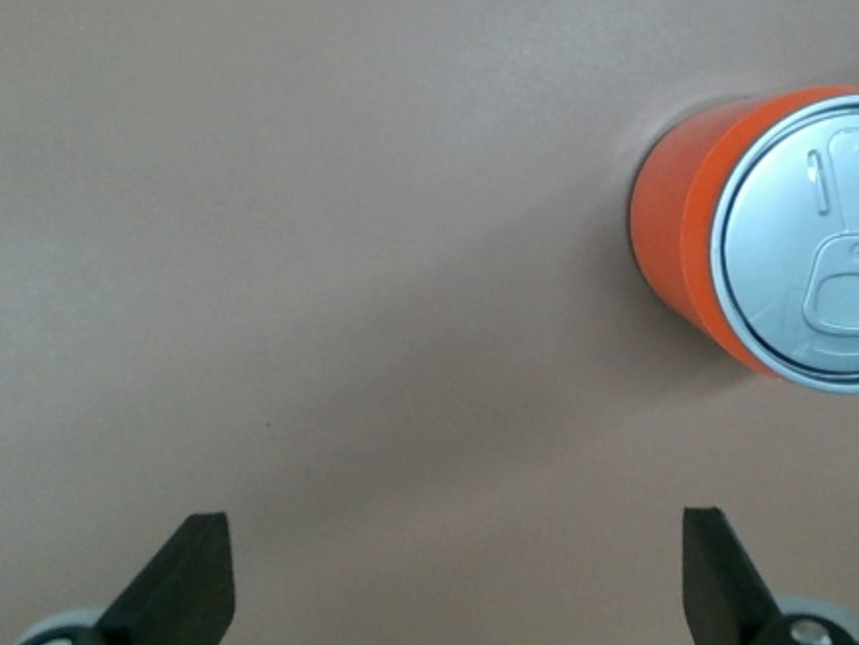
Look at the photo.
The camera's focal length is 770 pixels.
For alignment with the grey lid @ x=858, y=229, what lateral step should the arm take?

20.5 cm to the right

how about the grey lid @ x=858, y=229, up or down from the gripper's centerline in the gripper cam?

Up

How far away does the grey lid @ x=858, y=229 sit from the point where this was shot?

42.0 cm

